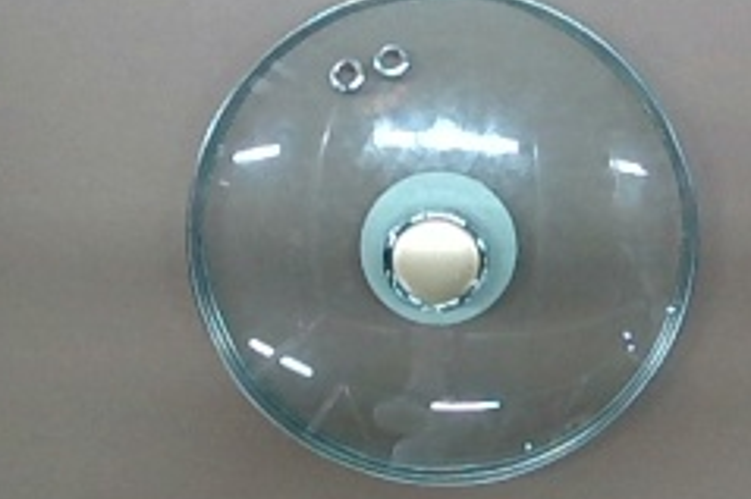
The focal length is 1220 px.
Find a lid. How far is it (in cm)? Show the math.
Pixel: (444, 218)
Edges: (218, 346), (665, 123)
Span in the image = √((665 - 218)² + (346 - 123)²) = 500 px
Actual span ≈ 23.1 cm
Depth = focal length · actual span / span in the image = 1220 · 23.1 / 500 = 56.4 cm
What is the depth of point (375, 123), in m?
0.547
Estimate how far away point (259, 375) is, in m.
0.569
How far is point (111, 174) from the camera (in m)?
0.571
